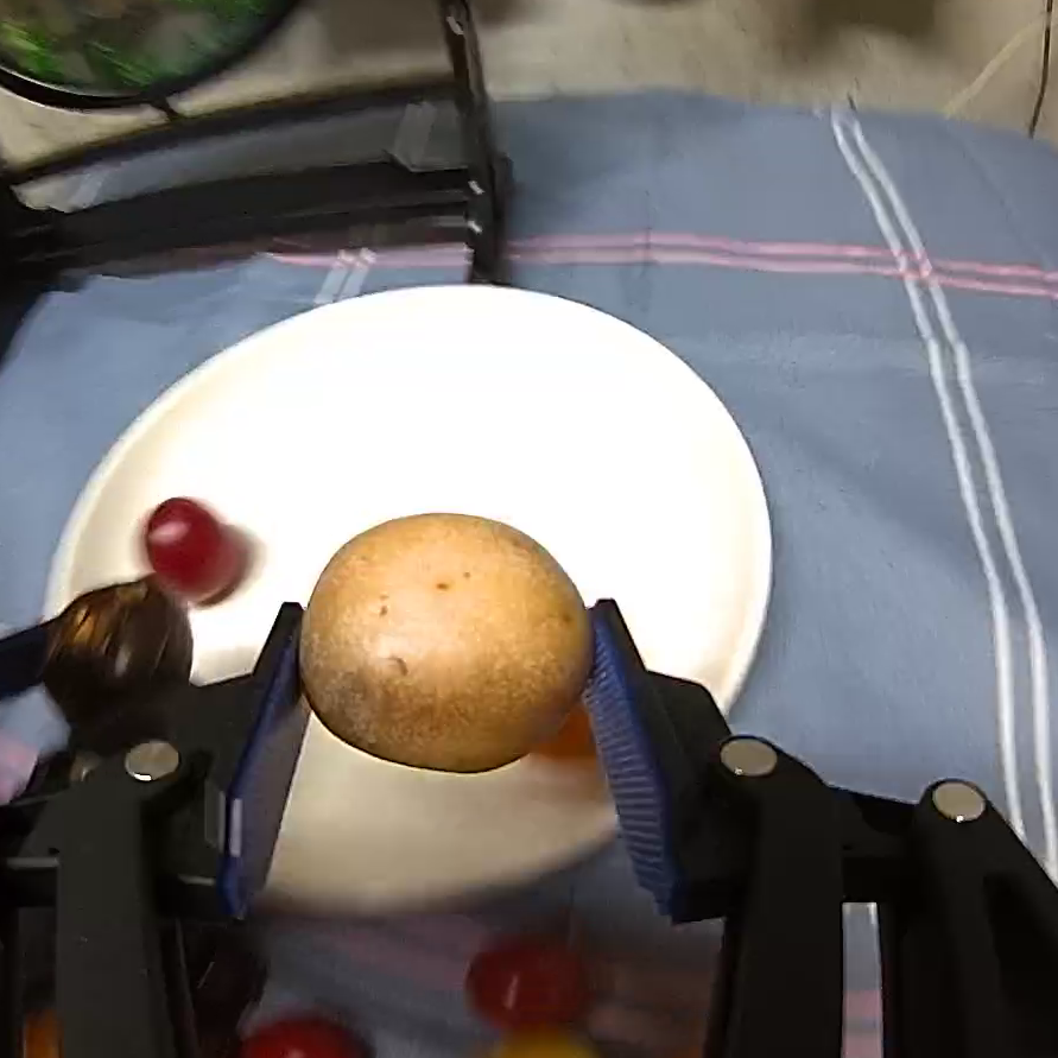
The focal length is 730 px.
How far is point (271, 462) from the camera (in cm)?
30.1
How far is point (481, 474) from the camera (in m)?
0.28
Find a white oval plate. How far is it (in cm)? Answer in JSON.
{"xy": [538, 413], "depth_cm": 29.2}
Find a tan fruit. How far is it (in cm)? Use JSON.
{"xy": [447, 644], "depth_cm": 9.8}
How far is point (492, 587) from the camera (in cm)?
10.3
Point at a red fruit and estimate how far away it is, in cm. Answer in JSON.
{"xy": [525, 981], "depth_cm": 14.4}
